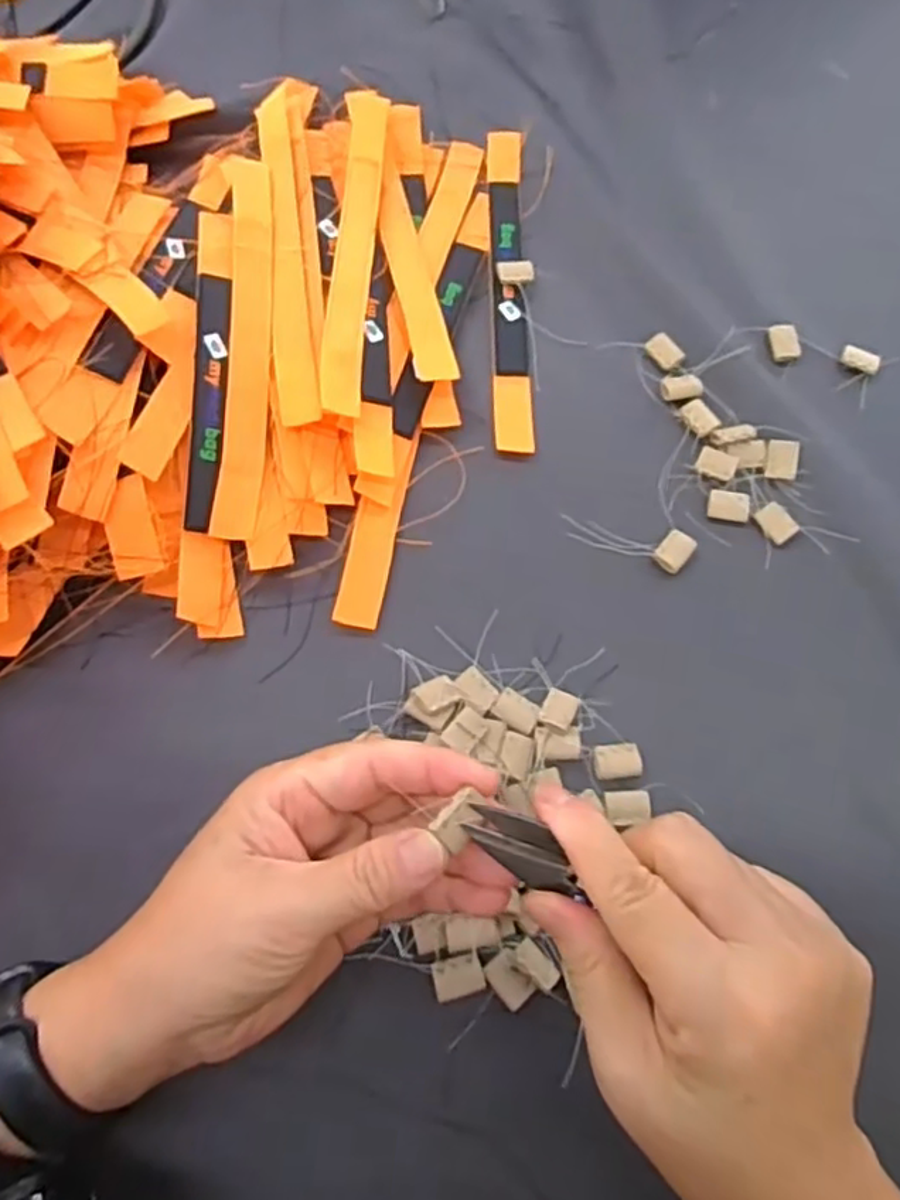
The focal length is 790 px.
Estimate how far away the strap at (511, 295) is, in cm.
45.5
